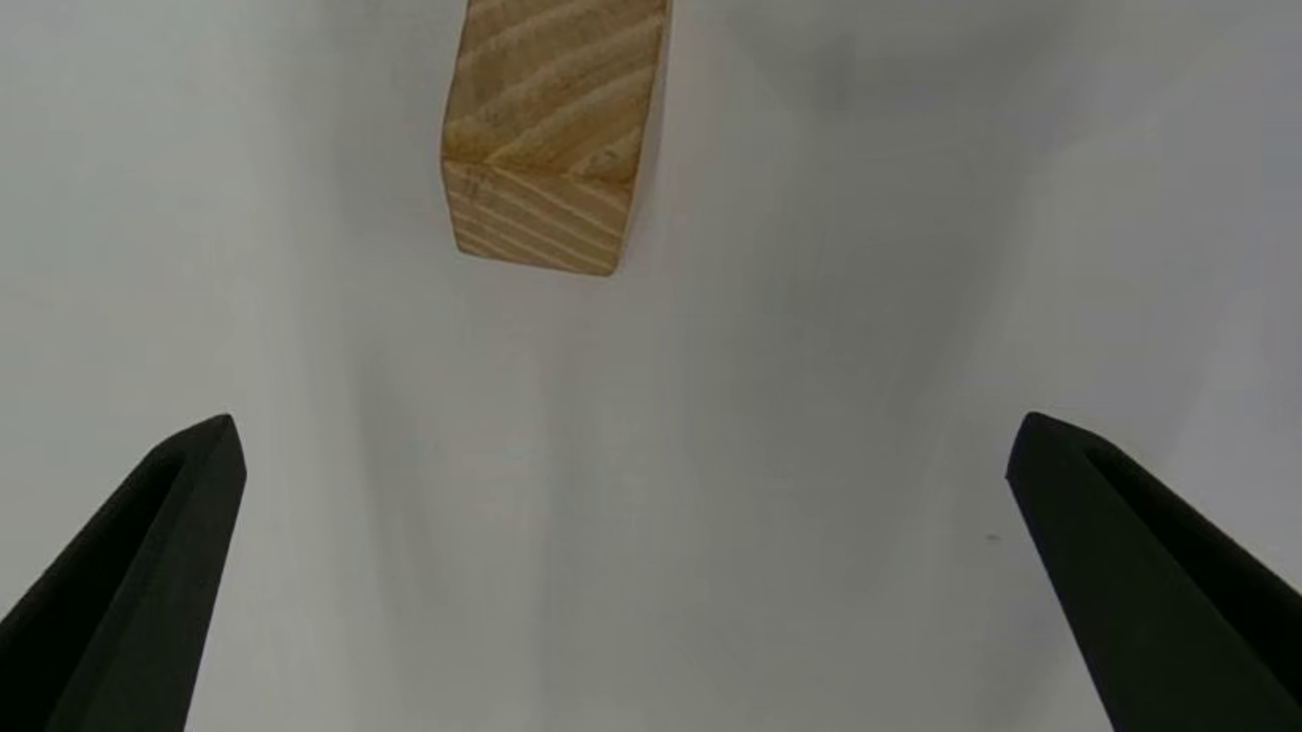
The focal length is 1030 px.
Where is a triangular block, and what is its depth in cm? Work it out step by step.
Position in the image: (559, 99)
Endpoints: (453, 75), (651, 111)
Span in the image = sqrt((651 - 453)**2 + (111 - 75)**2) = 201 px
True span ~ 2.5 cm
Depth = focal length * true span / span in the image = 1030 * 2.5 / 201 = 12.8 cm
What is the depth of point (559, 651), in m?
0.213
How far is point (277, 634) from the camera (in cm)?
22.0
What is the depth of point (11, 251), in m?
0.171
